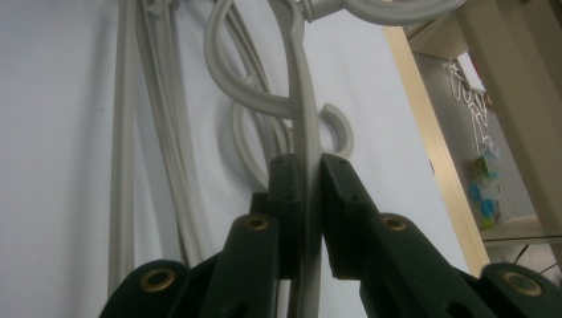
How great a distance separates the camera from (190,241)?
20.2 cm

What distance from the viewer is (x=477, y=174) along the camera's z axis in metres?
1.685

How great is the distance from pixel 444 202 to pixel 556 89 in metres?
1.200

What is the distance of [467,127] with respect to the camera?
1.841 m

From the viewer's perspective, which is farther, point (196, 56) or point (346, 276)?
point (196, 56)

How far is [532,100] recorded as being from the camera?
121.9 centimetres

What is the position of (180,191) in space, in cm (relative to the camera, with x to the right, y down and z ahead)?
(-7.3, 2.4, 21.2)

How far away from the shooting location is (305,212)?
0.096 m

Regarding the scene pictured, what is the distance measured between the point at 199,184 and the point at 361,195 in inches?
6.56

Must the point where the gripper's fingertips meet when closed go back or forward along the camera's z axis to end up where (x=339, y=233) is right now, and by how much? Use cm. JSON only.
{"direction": "back", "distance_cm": 3.4}

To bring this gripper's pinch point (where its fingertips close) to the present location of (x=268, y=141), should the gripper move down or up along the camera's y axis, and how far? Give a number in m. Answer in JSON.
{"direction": "up", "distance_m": 0.023}

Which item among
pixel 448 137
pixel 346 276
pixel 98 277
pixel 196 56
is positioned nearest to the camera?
pixel 346 276

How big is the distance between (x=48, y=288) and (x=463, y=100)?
7.469ft

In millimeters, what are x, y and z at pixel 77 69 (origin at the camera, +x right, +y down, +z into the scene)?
(-145, -64, 204)

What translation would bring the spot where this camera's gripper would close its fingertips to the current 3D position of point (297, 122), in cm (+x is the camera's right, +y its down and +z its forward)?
(-0.2, -2.2, 1.0)

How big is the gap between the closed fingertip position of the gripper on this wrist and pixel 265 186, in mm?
131

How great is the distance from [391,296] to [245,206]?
0.599 feet

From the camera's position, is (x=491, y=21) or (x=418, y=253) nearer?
(x=418, y=253)

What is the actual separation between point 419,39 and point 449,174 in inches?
60.73

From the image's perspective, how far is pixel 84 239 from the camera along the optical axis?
0.578 feet

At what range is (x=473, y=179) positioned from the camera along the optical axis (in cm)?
168.9

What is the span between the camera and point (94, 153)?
0.635 feet

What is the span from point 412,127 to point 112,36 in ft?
1.164

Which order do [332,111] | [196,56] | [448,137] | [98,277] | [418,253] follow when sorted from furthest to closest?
1. [448,137]
2. [332,111]
3. [196,56]
4. [98,277]
5. [418,253]

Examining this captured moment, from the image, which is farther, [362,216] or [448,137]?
[448,137]

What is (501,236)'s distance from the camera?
1.377 metres

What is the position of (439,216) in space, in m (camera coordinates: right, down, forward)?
(0.198, 0.072, 0.357)
